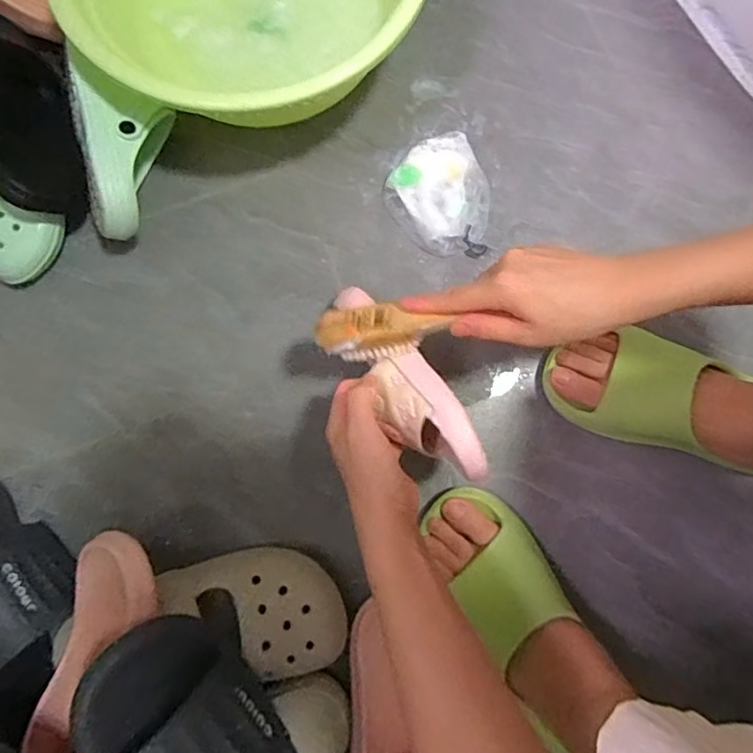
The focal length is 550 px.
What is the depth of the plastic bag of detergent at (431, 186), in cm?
60.6
